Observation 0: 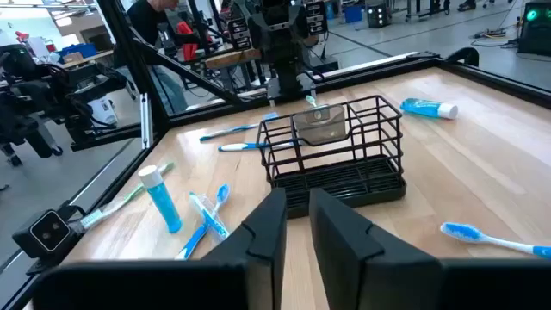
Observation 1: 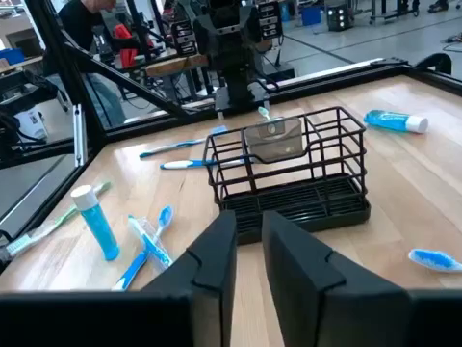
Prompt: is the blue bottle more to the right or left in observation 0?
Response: Left.

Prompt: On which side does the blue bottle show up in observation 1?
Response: Left.

